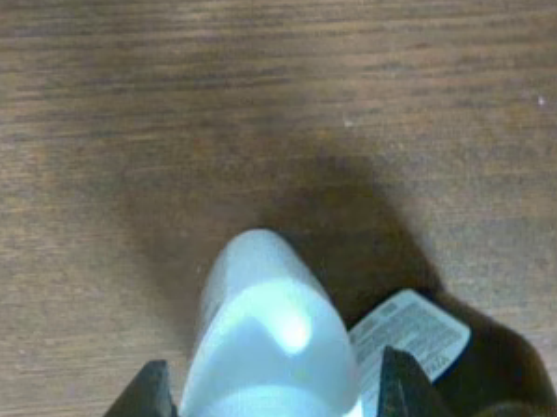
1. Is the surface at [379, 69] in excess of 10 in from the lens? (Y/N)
N
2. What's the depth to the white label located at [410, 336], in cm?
16.8 cm
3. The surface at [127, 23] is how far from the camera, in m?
0.186 m
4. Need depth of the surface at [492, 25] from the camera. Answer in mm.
200 mm
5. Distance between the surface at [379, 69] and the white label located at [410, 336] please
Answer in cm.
8.5 cm
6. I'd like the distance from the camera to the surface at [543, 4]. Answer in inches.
7.9 in
